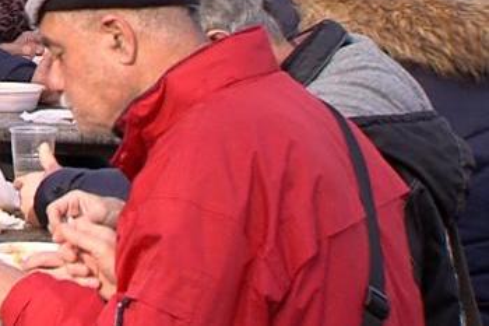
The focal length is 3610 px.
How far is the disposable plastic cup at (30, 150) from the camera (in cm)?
875.8
